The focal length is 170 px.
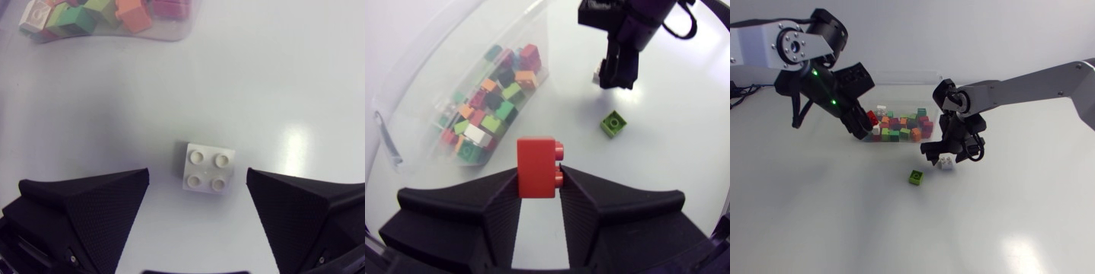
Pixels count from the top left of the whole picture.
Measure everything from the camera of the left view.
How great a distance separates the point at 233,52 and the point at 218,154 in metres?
0.084

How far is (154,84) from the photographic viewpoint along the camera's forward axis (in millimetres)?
135

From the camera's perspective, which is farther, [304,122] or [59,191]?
[304,122]

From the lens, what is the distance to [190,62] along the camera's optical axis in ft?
0.429

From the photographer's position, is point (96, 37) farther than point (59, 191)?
Yes

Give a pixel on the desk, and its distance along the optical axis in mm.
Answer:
(328, 90), 113 mm

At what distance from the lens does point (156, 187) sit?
0.136 meters

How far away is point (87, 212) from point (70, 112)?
0.137 metres

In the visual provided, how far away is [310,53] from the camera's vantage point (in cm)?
11.5

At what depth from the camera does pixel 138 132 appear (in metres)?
0.137

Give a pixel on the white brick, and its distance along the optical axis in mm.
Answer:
(206, 169), 111 mm

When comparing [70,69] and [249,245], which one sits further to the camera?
[70,69]

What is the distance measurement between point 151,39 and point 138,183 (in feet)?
0.390

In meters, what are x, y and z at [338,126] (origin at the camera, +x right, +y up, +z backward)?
(0.145, 0.007, -0.112)

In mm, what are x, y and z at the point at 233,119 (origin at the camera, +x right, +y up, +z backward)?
(38, 13, -127)

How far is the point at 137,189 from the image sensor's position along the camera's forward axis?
3.61 inches

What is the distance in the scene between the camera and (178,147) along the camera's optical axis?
0.436 ft

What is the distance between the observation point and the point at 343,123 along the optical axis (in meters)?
0.111

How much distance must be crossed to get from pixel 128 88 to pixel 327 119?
0.179 m
